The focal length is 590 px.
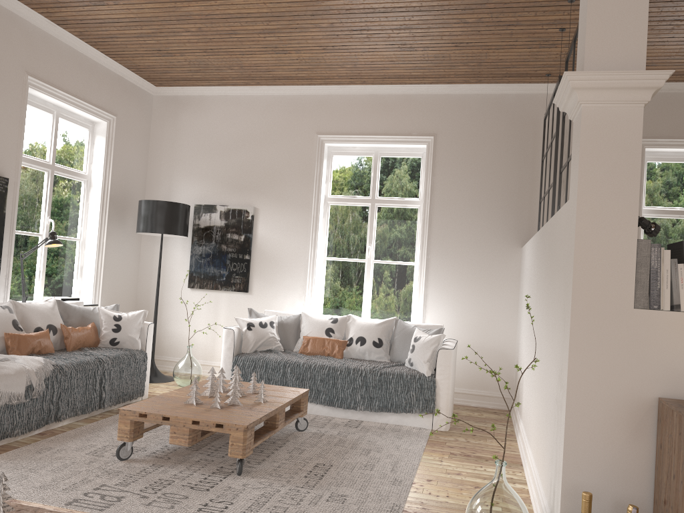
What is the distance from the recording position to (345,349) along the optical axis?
16.9ft

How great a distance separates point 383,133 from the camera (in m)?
5.99

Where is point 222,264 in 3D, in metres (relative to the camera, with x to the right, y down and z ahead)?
(-1.27, 0.08, 6.28)

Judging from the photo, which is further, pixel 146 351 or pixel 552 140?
pixel 146 351

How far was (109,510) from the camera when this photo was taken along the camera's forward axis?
2.67 metres

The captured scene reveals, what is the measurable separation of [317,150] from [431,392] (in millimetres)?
2822

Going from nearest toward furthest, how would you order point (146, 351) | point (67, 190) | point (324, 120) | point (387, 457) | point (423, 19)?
point (387, 457) < point (423, 19) < point (146, 351) < point (67, 190) < point (324, 120)

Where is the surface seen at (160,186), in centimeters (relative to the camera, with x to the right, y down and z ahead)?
(-200, -78, 654)

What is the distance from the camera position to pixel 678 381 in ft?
7.41

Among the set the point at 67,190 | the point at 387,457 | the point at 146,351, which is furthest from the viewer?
the point at 67,190

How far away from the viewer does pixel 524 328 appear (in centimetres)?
469

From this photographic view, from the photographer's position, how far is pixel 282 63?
554 cm

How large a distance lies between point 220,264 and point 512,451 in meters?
3.52

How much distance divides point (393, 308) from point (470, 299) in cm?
82

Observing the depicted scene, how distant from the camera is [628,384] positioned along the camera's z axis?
230 cm

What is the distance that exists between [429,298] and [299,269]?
4.48 feet

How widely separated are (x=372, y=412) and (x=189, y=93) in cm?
400

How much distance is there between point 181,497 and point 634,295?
88.5 inches

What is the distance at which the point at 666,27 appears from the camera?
4.27 metres

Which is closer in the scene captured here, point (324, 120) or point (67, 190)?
point (67, 190)

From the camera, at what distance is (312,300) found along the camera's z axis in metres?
6.10

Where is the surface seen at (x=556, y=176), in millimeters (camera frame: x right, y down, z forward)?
(1560, -581, 4315)
